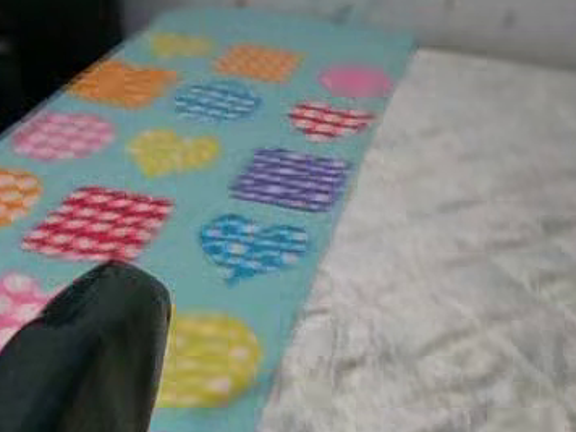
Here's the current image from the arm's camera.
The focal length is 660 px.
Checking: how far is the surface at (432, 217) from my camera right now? 0.792 m
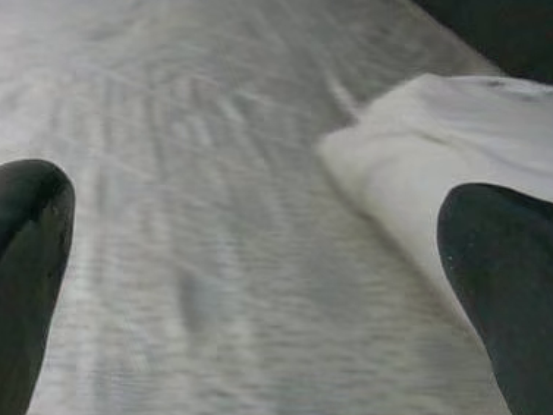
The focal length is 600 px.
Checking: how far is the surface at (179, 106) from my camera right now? 0.872 m
